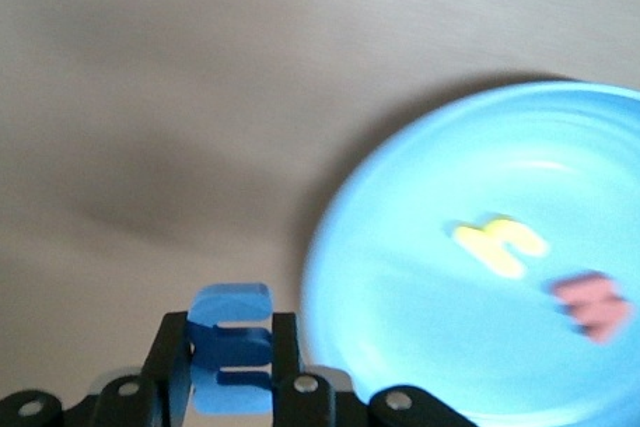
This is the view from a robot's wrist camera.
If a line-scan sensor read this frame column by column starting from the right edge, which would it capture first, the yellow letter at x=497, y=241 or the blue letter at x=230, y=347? the yellow letter
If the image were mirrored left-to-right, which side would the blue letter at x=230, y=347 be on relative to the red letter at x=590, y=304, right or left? right
